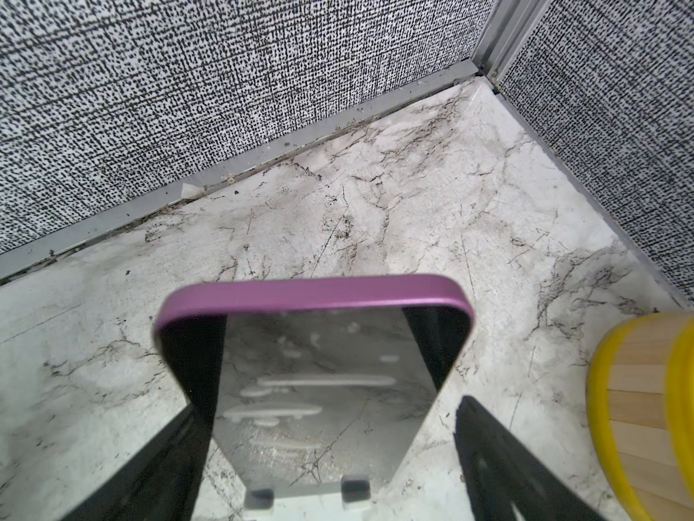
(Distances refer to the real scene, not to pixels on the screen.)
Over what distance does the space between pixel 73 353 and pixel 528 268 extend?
364 mm

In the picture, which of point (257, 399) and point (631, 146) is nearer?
point (257, 399)

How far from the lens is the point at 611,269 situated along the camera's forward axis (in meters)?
0.27

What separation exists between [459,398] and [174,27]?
0.31m

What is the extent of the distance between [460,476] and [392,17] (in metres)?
0.35

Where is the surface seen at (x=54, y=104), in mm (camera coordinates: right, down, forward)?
(-196, -97, 181)

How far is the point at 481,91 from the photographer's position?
1.051 feet

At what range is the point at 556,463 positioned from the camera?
0.22 metres

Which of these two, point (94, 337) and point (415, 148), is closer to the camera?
point (94, 337)

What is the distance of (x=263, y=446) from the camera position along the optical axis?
0.10 metres

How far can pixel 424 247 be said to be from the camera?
0.26 metres

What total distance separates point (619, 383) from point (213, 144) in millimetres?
366

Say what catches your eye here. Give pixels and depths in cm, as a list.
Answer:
- yellow-rimmed wooden basket [671, 405]: 18.1 cm
- purple case [315, 374]: 7.3 cm

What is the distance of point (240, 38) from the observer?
21.0cm

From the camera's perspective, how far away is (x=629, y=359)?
0.21 m

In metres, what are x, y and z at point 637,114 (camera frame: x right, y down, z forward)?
(0.277, -0.131, 0.289)

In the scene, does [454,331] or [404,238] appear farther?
[404,238]

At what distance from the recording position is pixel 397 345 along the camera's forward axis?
0.225ft
